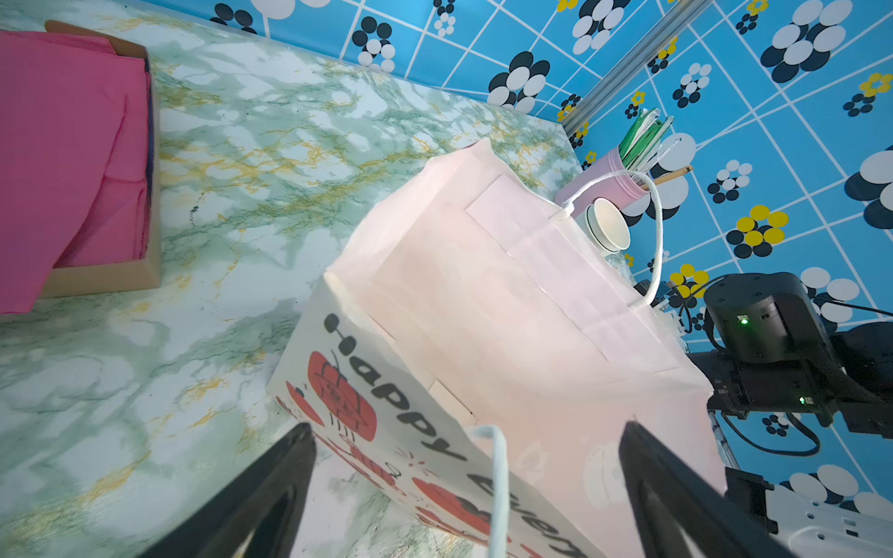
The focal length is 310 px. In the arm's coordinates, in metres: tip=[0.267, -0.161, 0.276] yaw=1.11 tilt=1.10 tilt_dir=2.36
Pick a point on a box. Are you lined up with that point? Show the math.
Box: pixel (128, 275)
Spot straight below the gripper: (307, 455)
Error right in the image ≈ -0.161 m
Error up in the image ≈ 0.111 m
Image right, in the arm's axes = (cos(yaw), sin(yaw)) = (cos(1.11), sin(1.11)) = (0.445, 0.896)
Image up, in the arm's axes = (-sin(yaw), cos(yaw)) = (-0.896, 0.445)
Move = error right × image right + error up × image up = -0.161 × (0.445, 0.896) + 0.111 × (-0.896, 0.445) = (-0.171, -0.095) m
Goal = tip + move = (0.267, -0.161) + (-0.171, -0.095) = (0.096, -0.256) m
Length of the move = √((-0.171)² + (-0.095)²) = 0.196 m
Lined up (within 0.02 m)? 0.196 ≥ 0.02, so no
